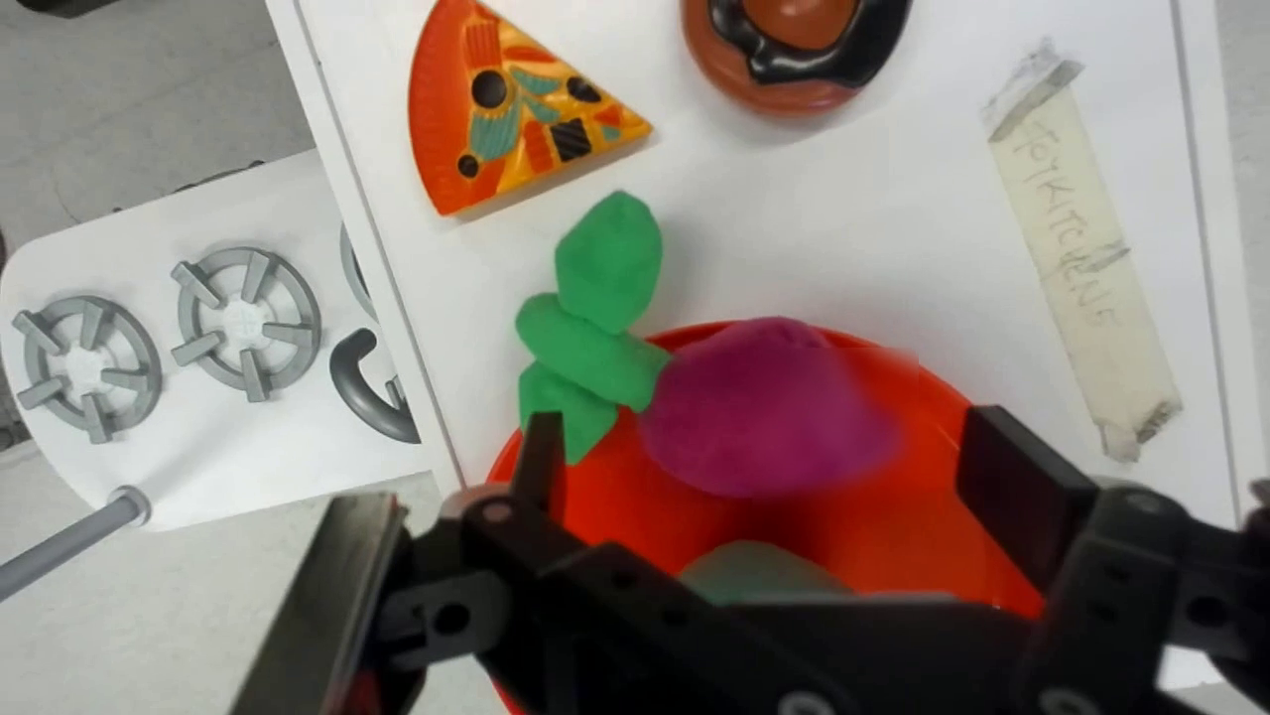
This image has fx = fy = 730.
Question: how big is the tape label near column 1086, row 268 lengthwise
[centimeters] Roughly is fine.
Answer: 12cm.

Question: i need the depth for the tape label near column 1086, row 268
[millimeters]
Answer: I'd estimate 216mm.

